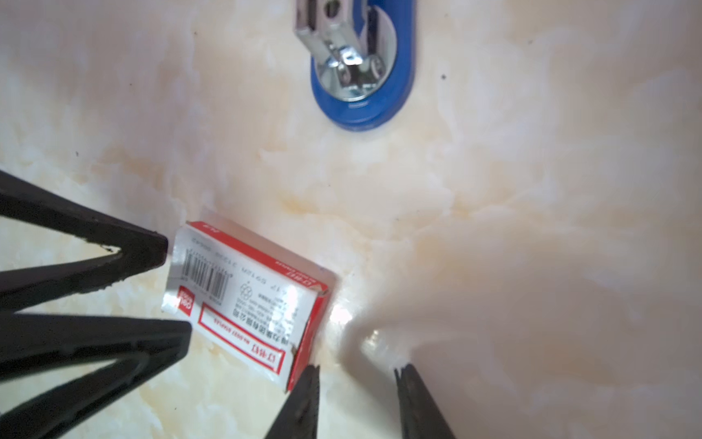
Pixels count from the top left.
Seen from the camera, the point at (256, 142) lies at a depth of 12 cm.
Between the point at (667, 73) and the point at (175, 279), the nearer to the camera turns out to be the point at (667, 73).
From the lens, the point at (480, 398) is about 9 cm away.
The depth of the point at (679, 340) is 7 cm.
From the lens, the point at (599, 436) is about 8 cm away.
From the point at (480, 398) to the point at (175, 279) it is 13 cm.
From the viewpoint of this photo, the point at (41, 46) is 17 cm away.
